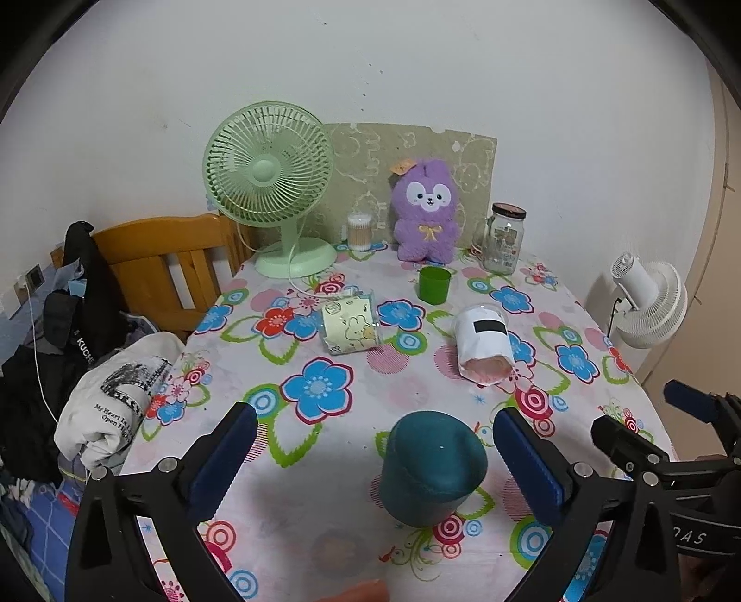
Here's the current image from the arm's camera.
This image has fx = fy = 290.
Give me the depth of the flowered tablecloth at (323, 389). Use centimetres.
roughly 31.7 cm
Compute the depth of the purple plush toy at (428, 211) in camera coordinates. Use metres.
roughly 0.526 m
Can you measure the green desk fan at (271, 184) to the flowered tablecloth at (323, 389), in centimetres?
roughly 30.8 cm
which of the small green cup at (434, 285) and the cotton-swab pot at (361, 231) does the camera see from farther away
the cotton-swab pot
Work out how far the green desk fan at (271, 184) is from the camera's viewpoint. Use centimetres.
roughly 37.7 cm
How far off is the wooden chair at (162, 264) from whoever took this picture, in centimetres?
roughly 63.4 cm
